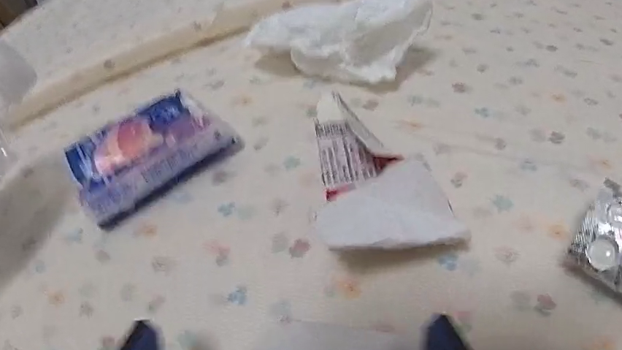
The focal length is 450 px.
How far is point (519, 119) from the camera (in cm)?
18.8
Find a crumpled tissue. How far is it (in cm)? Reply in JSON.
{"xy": [349, 36], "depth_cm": 20.6}
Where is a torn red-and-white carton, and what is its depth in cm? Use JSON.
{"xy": [380, 185], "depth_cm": 13.7}
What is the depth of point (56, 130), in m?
0.259
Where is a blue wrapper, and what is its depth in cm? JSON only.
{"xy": [147, 157], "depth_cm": 18.4}
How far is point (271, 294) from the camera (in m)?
0.154
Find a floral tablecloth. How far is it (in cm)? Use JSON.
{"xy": [544, 84], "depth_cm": 20.1}
